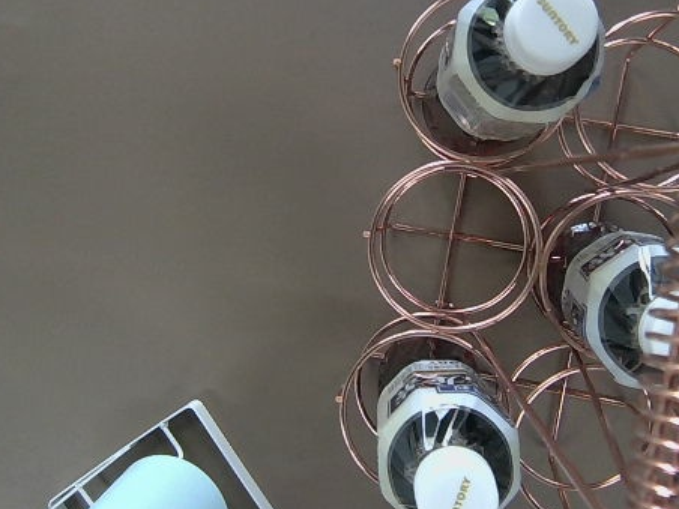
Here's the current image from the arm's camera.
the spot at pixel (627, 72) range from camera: 42.6 centimetres
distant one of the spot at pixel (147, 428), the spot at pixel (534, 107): the spot at pixel (147, 428)
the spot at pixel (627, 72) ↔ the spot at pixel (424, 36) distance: 12.9 centimetres
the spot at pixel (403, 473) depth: 28.4 centimetres
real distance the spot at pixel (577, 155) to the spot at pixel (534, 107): 16.1 centimetres
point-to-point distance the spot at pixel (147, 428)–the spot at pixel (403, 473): 25.8 centimetres
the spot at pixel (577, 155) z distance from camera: 43.1 centimetres
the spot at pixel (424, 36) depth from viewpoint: 44.2 centimetres
